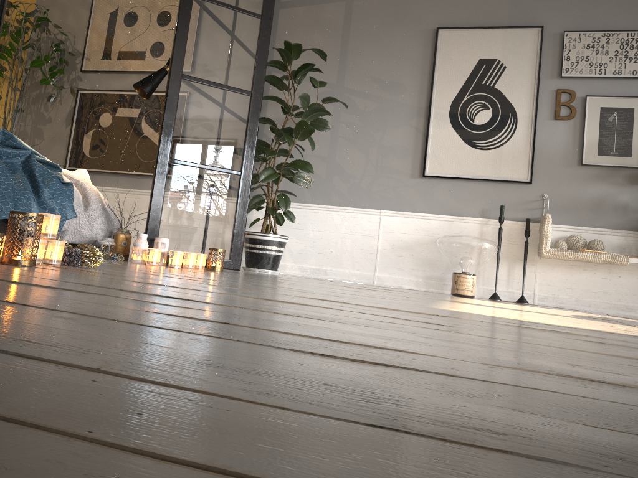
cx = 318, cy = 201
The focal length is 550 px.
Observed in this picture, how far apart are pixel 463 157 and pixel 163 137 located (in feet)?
7.38

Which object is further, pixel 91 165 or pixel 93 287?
pixel 91 165

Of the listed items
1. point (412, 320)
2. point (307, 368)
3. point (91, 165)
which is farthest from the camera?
point (91, 165)

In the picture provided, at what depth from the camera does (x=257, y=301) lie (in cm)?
160

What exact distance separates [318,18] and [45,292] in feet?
13.3

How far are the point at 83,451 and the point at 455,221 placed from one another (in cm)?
407

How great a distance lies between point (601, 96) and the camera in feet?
13.3

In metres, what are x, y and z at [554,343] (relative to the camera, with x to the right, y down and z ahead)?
(0.59, 0.35, 1.37)

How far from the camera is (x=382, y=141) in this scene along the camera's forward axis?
14.8 feet

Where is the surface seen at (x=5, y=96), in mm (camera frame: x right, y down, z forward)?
(-3106, -1039, 5469)

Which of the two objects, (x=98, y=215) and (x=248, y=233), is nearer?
(x=98, y=215)

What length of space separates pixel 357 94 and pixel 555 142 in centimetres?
159

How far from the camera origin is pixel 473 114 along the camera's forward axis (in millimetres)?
4303

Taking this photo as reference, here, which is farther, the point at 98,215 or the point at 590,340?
the point at 98,215

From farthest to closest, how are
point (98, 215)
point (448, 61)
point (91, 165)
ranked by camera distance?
1. point (91, 165)
2. point (448, 61)
3. point (98, 215)

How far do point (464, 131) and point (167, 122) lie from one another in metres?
2.25

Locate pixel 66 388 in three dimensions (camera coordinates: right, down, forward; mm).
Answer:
(-221, 164, 483)

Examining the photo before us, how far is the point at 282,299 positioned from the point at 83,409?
1.30 metres

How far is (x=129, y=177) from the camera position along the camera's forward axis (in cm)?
514

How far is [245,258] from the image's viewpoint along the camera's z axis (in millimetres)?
4118

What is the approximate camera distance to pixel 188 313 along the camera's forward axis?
1110 millimetres

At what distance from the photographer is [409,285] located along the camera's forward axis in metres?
4.27

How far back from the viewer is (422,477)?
0.37m
